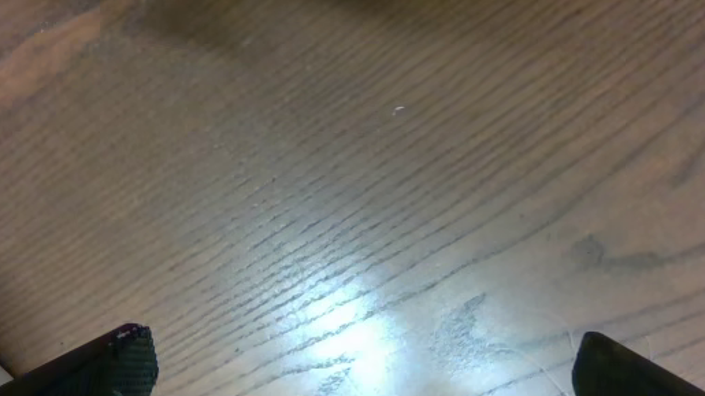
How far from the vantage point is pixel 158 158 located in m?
0.192

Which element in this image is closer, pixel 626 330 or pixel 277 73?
pixel 277 73

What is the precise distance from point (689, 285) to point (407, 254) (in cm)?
14.1

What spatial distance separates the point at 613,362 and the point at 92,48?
0.203m

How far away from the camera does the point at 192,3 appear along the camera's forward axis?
17.5 cm

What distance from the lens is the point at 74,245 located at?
20.2 cm

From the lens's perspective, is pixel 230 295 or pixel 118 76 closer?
pixel 118 76

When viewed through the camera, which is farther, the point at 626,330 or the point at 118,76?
the point at 626,330

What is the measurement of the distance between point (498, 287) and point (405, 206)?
6.2 cm

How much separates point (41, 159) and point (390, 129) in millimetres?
150

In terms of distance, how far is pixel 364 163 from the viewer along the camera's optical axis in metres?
0.194

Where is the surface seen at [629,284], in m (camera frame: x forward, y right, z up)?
(0.213, 0.135, -0.042)

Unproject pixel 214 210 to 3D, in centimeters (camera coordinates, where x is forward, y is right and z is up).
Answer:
(19.9, -6.2, -0.6)

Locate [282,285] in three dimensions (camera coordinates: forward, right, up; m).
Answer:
(0.210, -0.033, -0.041)

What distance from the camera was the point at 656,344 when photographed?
0.731 ft

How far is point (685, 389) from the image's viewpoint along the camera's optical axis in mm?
68

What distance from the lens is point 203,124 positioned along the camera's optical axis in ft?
0.618

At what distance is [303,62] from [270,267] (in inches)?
3.66

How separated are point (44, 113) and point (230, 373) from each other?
0.145m

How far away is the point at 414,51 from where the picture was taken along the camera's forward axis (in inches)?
7.15

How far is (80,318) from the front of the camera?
0.213m
